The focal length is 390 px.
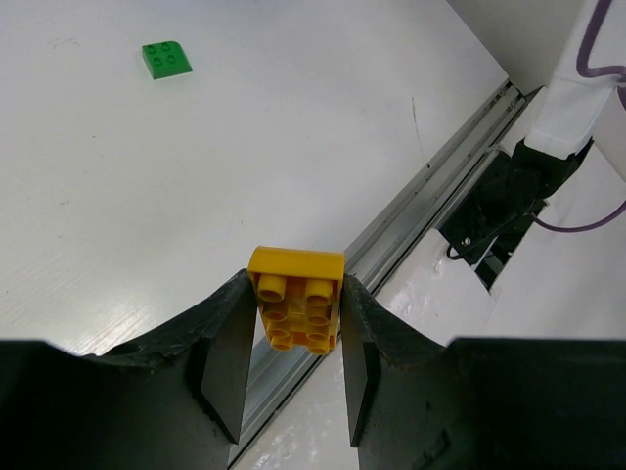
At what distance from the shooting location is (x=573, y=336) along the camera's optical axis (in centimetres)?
57.9

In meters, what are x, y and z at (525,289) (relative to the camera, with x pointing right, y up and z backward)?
(0.316, -0.075, -0.567)

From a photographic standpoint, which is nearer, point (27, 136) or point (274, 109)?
point (27, 136)

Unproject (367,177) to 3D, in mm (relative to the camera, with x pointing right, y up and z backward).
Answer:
(72, 81, -513)

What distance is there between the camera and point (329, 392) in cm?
42.4

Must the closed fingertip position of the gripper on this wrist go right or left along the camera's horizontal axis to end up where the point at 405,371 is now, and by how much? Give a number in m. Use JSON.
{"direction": "right", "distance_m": 0.016}

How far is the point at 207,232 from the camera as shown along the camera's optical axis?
420 millimetres

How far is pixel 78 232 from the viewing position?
375 millimetres

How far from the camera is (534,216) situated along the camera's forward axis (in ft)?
1.95

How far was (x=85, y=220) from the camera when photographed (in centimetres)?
38.0

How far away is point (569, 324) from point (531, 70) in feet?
1.45

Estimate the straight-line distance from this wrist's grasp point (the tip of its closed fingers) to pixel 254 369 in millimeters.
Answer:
294

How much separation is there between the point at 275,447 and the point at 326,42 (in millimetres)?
516

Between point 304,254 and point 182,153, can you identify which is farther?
point 182,153

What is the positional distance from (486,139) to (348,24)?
28.7 cm

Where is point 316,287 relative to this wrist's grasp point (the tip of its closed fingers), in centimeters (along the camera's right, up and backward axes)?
(0.7, 0.0, 2.2)

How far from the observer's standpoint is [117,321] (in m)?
0.37

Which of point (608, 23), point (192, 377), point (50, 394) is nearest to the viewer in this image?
point (50, 394)

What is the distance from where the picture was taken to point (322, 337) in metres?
0.16

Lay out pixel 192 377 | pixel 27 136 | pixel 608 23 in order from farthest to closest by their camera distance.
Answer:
pixel 27 136
pixel 608 23
pixel 192 377

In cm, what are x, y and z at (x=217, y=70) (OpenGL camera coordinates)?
(-11.7, 20.7, -47.0)

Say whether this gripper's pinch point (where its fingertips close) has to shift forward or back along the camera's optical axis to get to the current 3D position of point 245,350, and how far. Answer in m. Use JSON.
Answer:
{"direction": "back", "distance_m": 0.029}

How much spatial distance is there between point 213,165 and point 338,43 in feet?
0.89

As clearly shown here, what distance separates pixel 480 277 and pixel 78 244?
503 mm

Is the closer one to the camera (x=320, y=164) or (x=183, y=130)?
(x=183, y=130)

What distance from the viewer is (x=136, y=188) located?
0.40 metres

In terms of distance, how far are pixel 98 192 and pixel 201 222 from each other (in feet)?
0.35
